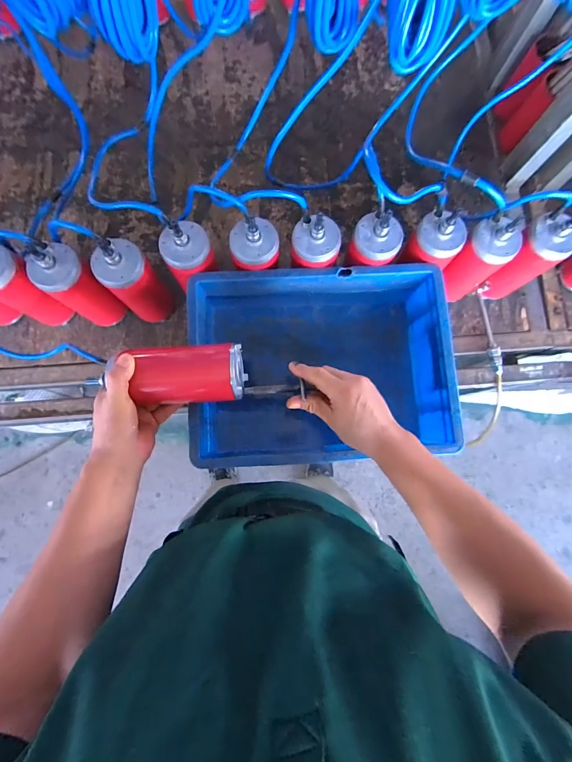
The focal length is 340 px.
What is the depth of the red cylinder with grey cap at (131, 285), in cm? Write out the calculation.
Endpoints: (97, 246), (172, 313)
True span ≈ 17.4 cm
Span in pixels = √((172 − 97)² + (313 − 246)²) = 101 px
Distance from the camera = focal length × true span / span in pixels = 340 × 17.4 / 101 = 58.6 cm
